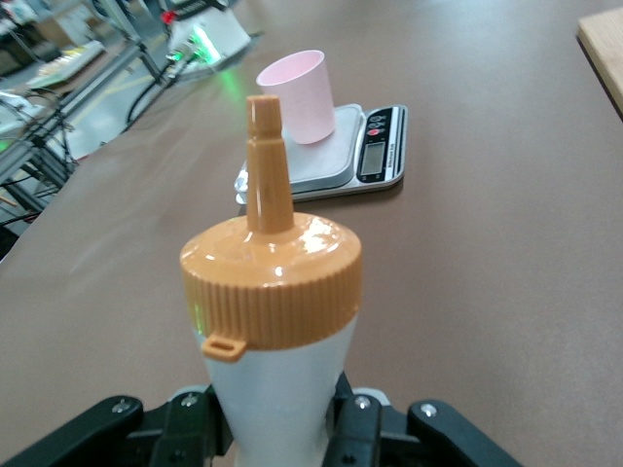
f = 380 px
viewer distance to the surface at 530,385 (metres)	0.233
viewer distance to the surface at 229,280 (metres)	0.087
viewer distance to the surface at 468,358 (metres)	0.257
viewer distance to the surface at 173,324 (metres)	0.382
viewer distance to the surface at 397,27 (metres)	0.678
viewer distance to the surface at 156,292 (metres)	0.426
